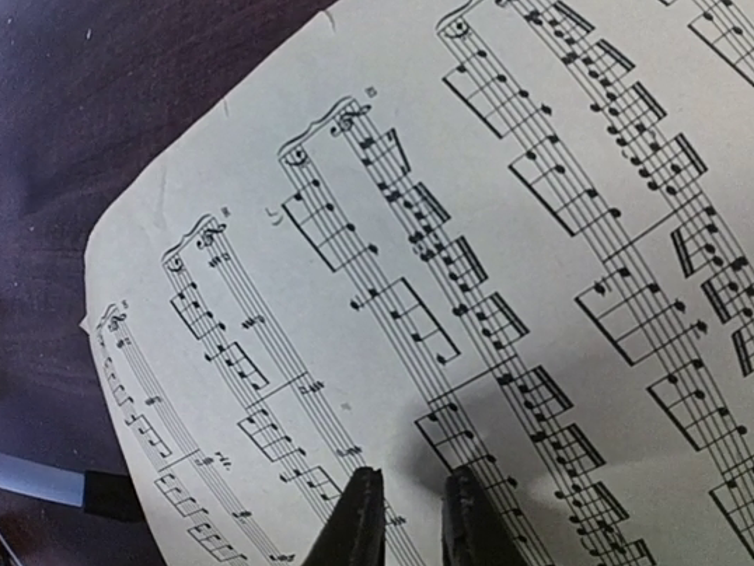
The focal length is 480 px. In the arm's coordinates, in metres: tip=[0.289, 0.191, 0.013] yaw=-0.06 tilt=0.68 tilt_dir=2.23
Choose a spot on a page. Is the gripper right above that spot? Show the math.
Page: pixel (513, 227)
Where the gripper would land: (424, 478)
Offset right in the picture ≈ 0.021 m
Offset up in the picture ≈ 0.055 m
Picture right, in the arm's axes = (cos(yaw), sin(yaw)) = (cos(-0.06), sin(-0.06)) = (0.998, -0.060)
Picture up, in the arm's axes = (-sin(yaw), cos(yaw)) = (0.060, 0.998)
Move = offset right × picture right + offset up × picture up = 0.021 × (0.998, -0.060) + 0.055 × (0.060, 0.998) = (0.024, 0.054) m
Target = tip + move = (0.289, 0.191) + (0.024, 0.054) = (0.313, 0.245) m
Distance to move = √(0.024² + 0.054²) = 0.059 m
Lined up (within 0.02 m)? 0.059 ≥ 0.02, so no
